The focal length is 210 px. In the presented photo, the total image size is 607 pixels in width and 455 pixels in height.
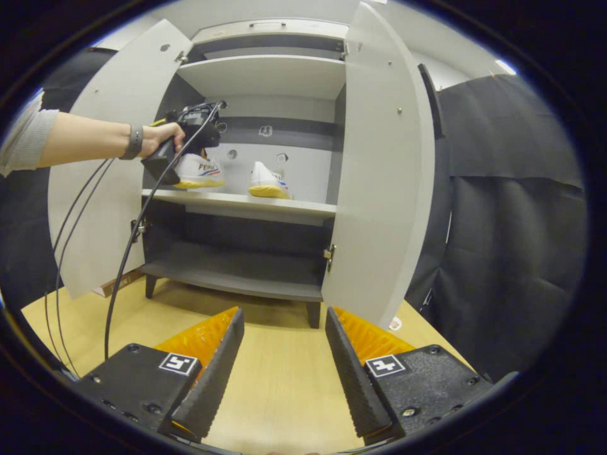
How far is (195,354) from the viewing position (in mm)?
74

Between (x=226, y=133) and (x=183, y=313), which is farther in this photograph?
(x=226, y=133)

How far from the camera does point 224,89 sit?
0.526 m

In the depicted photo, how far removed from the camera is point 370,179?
0.812 feet

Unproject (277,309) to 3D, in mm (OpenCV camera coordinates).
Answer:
(-70, 270, 536)

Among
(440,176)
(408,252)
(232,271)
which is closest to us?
(408,252)

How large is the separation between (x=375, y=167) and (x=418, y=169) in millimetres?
96

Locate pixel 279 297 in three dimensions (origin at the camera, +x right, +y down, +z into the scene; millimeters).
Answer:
(-52, 186, 441)

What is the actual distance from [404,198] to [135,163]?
0.522 metres

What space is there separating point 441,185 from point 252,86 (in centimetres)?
102.4

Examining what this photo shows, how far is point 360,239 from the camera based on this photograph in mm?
263

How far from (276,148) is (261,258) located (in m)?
0.421

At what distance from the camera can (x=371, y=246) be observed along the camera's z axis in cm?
22.5

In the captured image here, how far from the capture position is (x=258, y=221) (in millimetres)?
676

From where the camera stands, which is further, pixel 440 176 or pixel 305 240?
pixel 440 176

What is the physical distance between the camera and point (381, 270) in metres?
0.190

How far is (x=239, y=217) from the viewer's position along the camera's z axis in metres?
0.670

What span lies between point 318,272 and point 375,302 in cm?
39.9

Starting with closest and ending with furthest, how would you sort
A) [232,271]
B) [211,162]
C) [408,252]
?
[408,252] < [211,162] < [232,271]

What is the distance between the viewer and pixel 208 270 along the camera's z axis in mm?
478

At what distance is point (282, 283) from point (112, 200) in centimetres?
46.4

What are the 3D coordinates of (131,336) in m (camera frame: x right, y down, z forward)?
(-0.364, 0.269, 0.250)

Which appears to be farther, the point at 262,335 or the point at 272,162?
the point at 272,162
